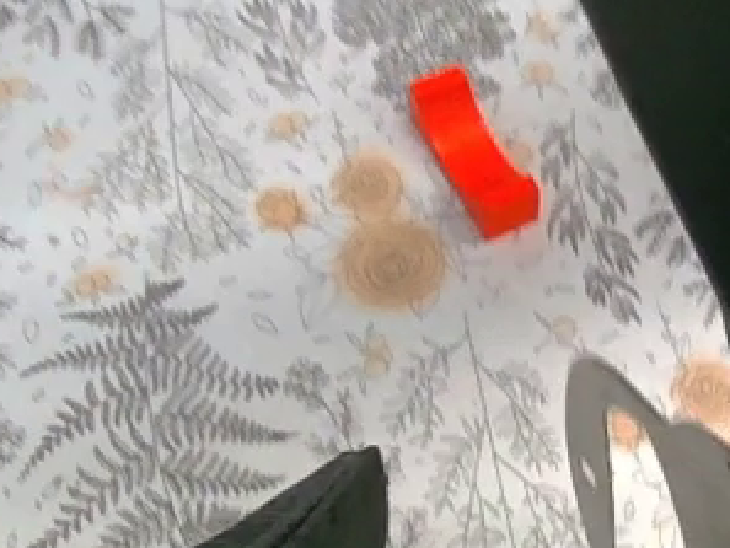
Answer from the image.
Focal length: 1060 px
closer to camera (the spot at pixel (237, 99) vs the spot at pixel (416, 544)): the spot at pixel (416, 544)
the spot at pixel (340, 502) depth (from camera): 12 centimetres
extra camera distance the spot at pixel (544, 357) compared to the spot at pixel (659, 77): 31 centimetres
